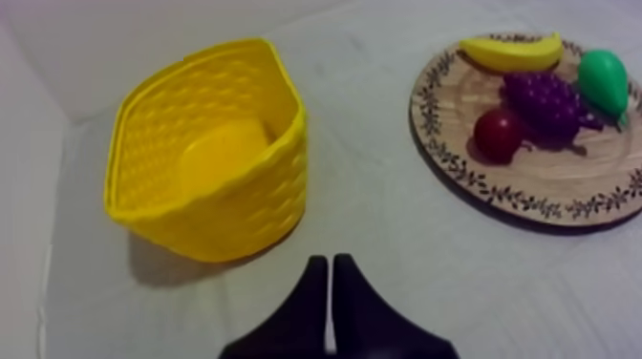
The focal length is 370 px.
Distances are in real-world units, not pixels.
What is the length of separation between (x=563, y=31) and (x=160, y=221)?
60.4 cm

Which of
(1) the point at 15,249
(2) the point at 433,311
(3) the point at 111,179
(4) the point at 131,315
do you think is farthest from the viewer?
(1) the point at 15,249

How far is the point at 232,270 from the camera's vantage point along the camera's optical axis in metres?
0.343

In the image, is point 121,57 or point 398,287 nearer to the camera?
point 398,287

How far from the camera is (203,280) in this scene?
0.343 metres

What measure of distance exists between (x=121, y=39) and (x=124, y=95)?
0.115 m

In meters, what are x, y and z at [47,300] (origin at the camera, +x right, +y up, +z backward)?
(-0.363, -0.156, -0.372)

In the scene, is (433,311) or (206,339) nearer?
(433,311)

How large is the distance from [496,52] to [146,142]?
43.6 centimetres

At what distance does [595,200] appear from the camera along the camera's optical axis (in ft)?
0.907

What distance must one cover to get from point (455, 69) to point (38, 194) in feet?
2.096

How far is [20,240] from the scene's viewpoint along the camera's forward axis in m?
0.385

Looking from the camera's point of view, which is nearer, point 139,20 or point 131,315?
point 131,315

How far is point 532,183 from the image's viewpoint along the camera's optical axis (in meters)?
0.311

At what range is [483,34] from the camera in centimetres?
48.2

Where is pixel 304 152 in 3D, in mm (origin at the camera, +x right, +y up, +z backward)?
(-13, 25, -299)

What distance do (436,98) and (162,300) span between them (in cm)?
37.3

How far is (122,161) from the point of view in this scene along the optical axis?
33.4cm

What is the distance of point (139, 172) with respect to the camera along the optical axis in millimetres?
362

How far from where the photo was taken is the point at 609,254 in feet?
0.829

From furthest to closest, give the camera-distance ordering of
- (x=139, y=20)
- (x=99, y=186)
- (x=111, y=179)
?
(x=139, y=20) > (x=99, y=186) > (x=111, y=179)

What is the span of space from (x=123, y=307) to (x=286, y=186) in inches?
9.17

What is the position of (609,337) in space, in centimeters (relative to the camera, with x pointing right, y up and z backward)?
(23.3, -12.5, -21.1)
